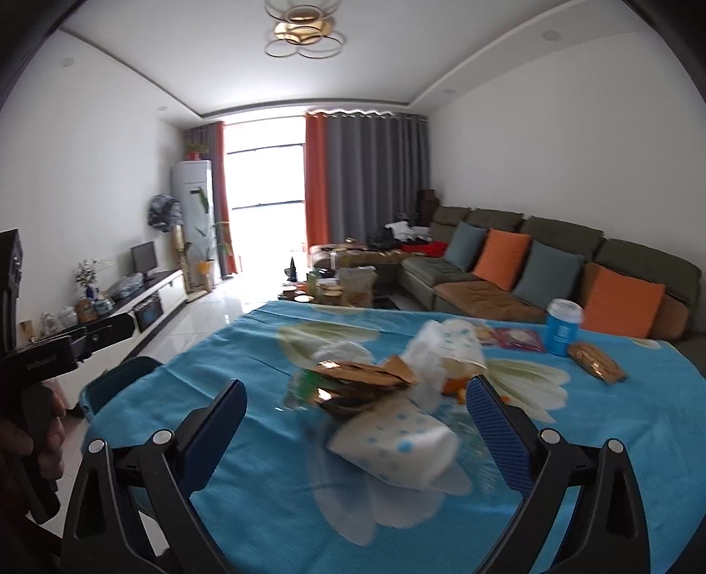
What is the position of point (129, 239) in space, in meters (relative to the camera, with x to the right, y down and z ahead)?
(-2.286, -0.667, 1.975)

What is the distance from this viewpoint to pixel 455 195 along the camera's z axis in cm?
305.6

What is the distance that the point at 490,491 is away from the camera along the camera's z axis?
160 mm

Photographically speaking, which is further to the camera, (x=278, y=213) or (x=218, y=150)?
(x=278, y=213)

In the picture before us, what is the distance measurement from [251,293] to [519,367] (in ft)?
10.075

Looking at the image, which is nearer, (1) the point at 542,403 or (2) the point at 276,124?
(1) the point at 542,403

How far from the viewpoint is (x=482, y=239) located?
2.007 m

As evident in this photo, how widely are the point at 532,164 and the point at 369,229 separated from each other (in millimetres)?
2529

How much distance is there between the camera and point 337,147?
131.32 inches

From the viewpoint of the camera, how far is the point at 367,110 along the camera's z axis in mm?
3165

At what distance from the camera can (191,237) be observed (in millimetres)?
2932

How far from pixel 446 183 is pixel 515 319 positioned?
2.688 m

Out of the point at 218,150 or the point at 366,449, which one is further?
the point at 218,150

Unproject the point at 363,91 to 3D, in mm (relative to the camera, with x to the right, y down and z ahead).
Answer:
(103, -2704, 2627)

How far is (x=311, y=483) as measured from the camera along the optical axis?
0.595 ft

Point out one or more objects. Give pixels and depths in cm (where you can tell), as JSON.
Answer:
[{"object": "white lid", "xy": [565, 310], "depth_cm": 31.9}, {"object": "gold packet", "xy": [596, 362]}, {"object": "sofa", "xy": [565, 232], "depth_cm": 132.7}, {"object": "gold wrappers", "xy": [362, 375], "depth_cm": 23.8}, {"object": "pink wrapper", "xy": [519, 340], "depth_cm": 37.6}]

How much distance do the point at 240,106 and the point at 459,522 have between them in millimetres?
4040

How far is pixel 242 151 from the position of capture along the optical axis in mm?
3288
